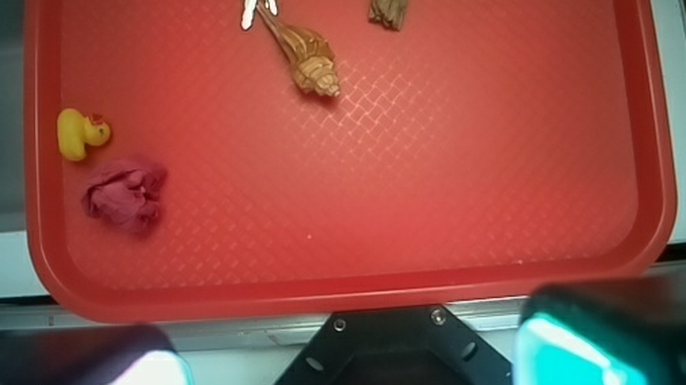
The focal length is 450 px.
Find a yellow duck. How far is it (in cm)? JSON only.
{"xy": [80, 133], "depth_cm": 26.8}
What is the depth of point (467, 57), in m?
0.285
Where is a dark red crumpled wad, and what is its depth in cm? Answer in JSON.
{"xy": [125, 195], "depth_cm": 27.0}
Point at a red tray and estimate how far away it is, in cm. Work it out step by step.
Pixel: (490, 201)
Endpoints: (25, 100), (658, 62)
Span in the image = √((658 − 25)² + (100 − 62)²) = 634 px
True span ≈ 40.0 cm
Distance = focal length × true span / span in the image = 450 × 40.0 / 634 = 28.4 cm
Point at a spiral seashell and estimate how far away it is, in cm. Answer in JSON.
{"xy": [309, 60], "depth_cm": 27.0}
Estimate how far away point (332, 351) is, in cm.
26.0
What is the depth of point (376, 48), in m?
0.285
